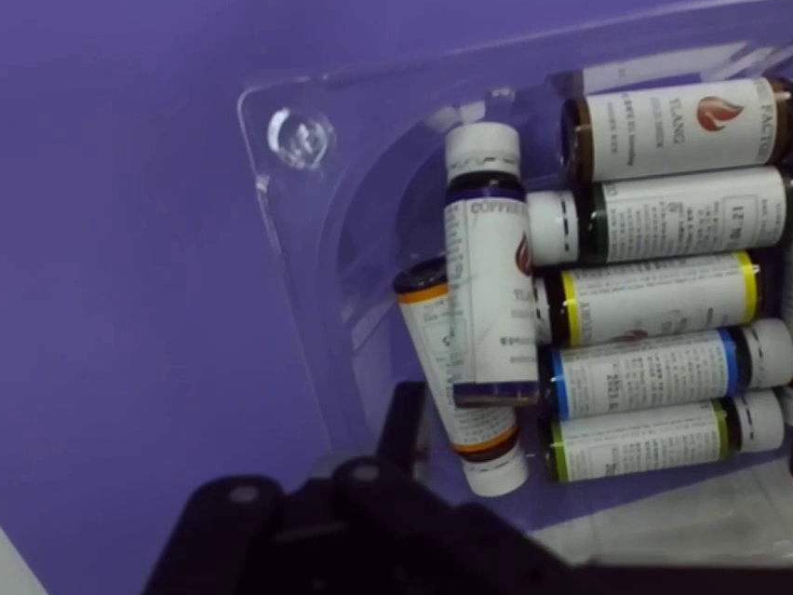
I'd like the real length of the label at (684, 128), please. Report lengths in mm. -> Roughly 49 mm at its longest.
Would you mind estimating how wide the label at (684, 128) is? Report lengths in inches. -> Around 0.9 in, I'd say.
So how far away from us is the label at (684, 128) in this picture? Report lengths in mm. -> Approximately 184 mm.
